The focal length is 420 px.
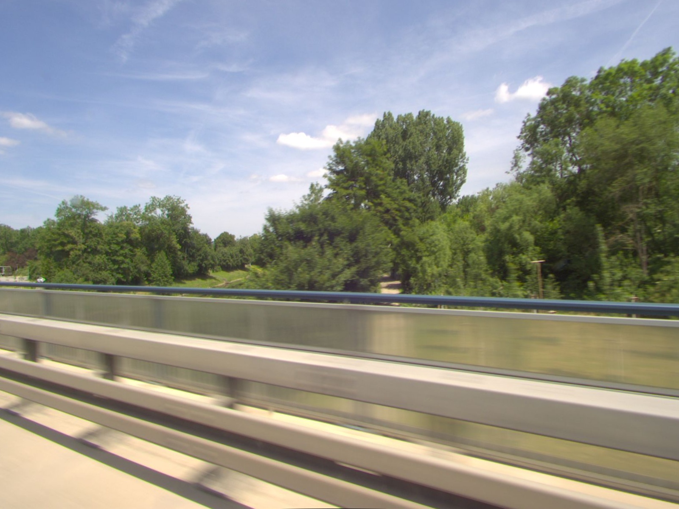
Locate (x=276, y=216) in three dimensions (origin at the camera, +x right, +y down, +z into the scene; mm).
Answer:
(-4135, -2374, 27523)

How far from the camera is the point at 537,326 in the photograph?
99.9 ft

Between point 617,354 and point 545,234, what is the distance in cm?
2813

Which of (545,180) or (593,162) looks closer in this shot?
(593,162)

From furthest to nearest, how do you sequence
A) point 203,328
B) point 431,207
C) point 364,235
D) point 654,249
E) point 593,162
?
point 431,207, point 593,162, point 654,249, point 364,235, point 203,328

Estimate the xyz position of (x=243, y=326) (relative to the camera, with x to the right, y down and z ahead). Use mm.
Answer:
(-857, 619, 3687)

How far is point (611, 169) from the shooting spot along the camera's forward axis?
3419cm

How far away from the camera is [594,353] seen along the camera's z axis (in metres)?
22.6

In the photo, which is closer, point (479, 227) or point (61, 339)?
point (61, 339)

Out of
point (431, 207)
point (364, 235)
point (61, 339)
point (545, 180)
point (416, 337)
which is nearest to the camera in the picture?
point (61, 339)

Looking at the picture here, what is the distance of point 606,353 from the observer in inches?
728

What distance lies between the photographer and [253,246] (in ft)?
94.9

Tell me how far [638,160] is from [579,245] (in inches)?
308

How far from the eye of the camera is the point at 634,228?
37773 mm

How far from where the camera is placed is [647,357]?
21.3m

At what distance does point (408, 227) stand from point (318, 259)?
2094 cm

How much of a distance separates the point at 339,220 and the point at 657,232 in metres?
29.3

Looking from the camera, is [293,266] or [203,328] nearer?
[203,328]

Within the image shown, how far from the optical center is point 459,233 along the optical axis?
45818 millimetres

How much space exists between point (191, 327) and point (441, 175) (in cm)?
7985

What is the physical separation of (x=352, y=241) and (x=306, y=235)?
12.5ft

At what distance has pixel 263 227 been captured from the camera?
26.8 meters

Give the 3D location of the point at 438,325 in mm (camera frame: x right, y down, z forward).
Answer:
(8147, 5612, 34547)
